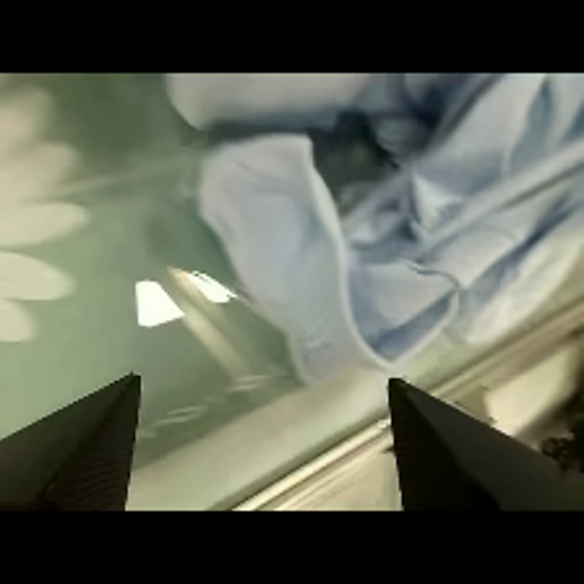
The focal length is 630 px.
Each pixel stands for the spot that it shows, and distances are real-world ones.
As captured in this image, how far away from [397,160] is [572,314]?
26.6 centimetres

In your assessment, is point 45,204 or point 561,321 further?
point 561,321

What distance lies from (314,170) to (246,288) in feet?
0.186

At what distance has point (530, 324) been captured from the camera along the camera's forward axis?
44.4 cm

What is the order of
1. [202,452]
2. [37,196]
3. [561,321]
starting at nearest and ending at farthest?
1. [37,196]
2. [202,452]
3. [561,321]

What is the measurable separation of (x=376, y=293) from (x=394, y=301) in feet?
0.057

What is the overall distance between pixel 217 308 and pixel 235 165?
0.059 m

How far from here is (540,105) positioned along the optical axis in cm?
33.8

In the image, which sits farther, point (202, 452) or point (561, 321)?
point (561, 321)

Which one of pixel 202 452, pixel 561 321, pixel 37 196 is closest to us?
pixel 37 196

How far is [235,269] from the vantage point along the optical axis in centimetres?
25.7

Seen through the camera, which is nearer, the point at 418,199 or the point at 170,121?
the point at 170,121

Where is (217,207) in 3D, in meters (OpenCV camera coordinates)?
(-0.021, -0.036, 0.240)

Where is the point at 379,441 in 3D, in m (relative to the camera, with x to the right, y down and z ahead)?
(0.066, 0.086, 0.384)

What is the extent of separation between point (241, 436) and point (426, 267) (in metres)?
0.134

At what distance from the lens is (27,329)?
21.0 cm

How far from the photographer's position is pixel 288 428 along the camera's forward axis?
1.061 feet

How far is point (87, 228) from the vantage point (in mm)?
211

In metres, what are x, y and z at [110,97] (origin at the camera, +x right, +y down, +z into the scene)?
(-0.051, -0.065, 0.199)

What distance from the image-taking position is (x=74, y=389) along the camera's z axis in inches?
9.09

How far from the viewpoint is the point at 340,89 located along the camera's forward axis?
0.256m

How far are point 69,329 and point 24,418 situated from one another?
0.036 m

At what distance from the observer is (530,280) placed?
16.47 inches
